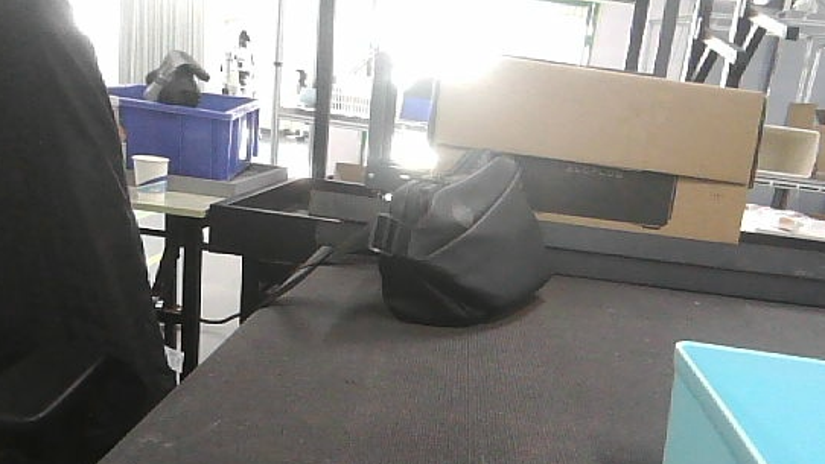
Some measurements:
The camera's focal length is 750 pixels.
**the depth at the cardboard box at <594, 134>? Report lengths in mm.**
1248 millimeters.

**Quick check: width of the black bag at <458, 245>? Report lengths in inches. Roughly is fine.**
7 inches.

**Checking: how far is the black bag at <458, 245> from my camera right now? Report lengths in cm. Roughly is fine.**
85 centimeters.

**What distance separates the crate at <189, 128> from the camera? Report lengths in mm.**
1883 millimeters.

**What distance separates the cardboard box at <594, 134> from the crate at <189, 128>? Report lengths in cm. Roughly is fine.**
111 centimeters.

